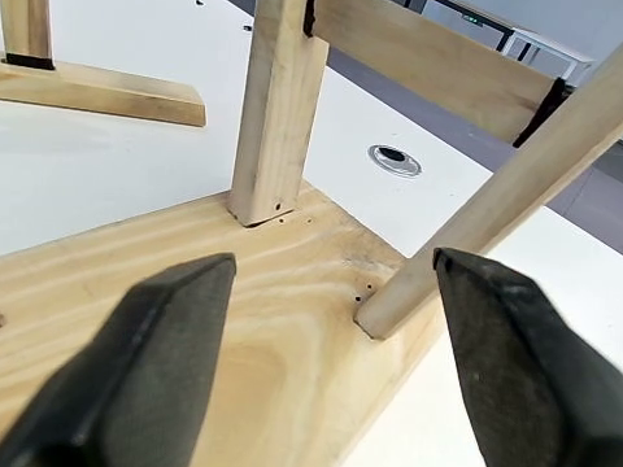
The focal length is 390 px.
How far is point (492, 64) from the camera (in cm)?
13.8
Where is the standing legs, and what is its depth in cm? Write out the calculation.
Pixel: (284, 44)
Edge pixels: (253, 41), (327, 53)
Size in pixels = sqrt((327 - 253)^2 + (53 - 41)^2) = 75 px
Actual size: about 3.4 cm
Depth = focal length * actual size / size in pixels = 390 * 3.4 / 75 = 17.7 cm
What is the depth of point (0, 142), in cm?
22.8
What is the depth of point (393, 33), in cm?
15.1
